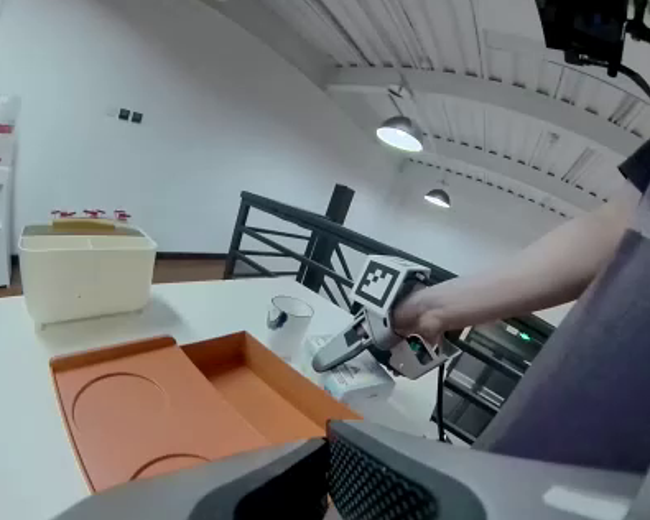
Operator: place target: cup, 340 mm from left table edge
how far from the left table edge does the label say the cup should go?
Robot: 340 mm
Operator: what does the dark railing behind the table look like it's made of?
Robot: it looks like it's made of metal painted a dark color.
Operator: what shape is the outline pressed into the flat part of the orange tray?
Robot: it's a circle.
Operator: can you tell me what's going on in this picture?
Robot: someone is holding a gripper device with a square black and white marker over a white table that has an orange tray, a cup, a small box and a cream container on it.
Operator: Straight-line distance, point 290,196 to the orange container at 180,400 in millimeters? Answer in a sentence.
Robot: In the real scene, point 290,196 and the orange container at 180,400 are separated by 3397mm, point to point.
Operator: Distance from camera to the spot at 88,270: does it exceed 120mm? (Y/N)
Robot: Y
